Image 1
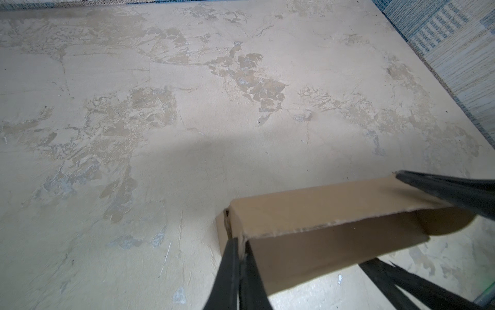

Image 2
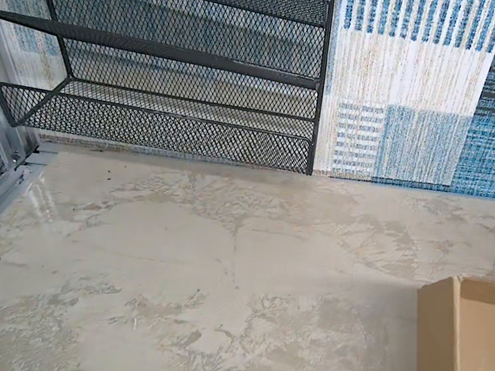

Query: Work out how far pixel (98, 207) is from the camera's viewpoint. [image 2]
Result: 54 centimetres
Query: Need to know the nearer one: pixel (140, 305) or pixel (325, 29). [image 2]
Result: Pixel (140, 305)
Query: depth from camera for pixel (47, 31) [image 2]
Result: 52 centimetres
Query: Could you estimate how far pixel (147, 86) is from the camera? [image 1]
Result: 32 centimetres
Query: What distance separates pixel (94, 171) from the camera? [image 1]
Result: 25 centimetres
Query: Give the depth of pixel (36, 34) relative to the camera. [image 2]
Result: 60 centimetres
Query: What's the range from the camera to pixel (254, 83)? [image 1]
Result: 36 centimetres
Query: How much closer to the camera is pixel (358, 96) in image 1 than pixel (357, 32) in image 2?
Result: 14 centimetres
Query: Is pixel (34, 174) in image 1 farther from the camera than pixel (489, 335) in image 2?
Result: No
